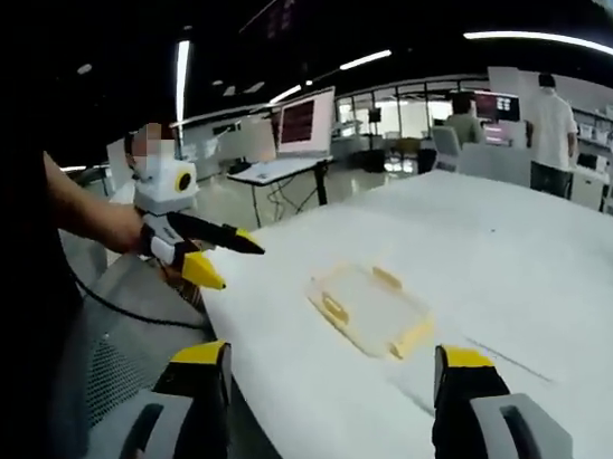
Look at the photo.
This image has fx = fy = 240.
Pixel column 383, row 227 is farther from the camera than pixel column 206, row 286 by 335 mm.
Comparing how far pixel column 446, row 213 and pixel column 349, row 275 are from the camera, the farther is pixel column 446, row 213.
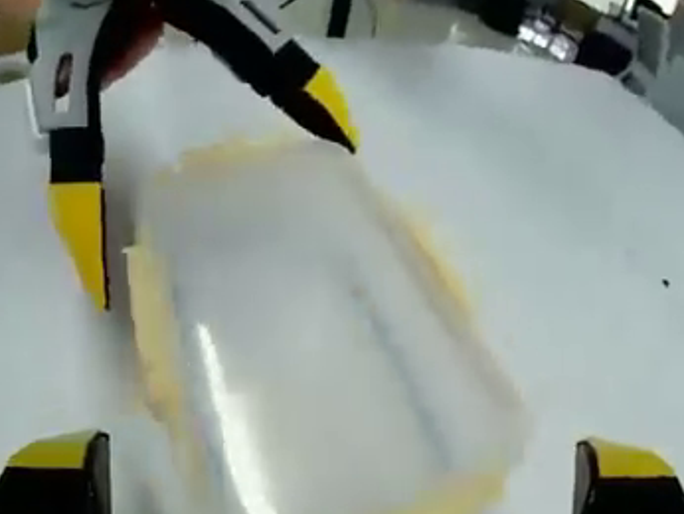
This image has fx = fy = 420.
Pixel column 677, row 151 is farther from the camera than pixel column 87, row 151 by 437 mm.
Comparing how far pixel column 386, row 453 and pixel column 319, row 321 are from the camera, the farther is pixel column 319, row 321.
